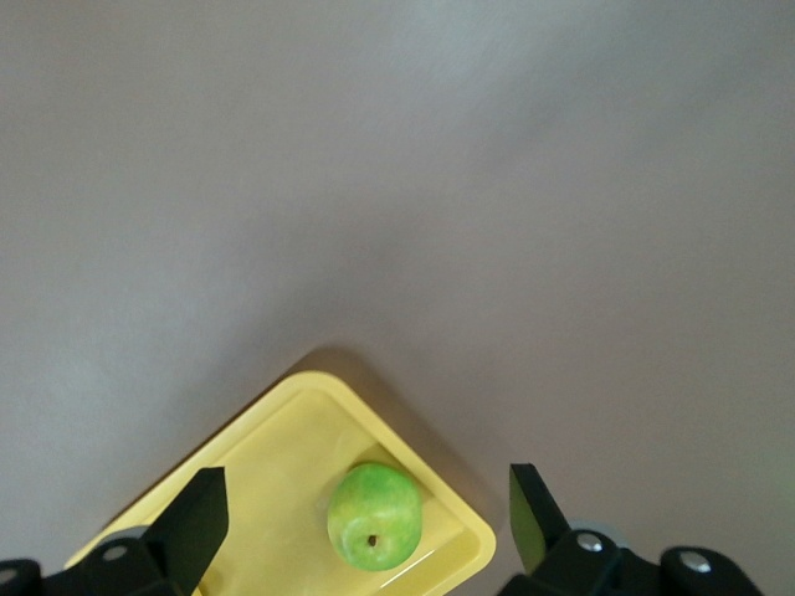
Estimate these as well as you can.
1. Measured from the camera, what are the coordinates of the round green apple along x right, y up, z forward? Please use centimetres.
(-1.8, -16.0, 37.6)
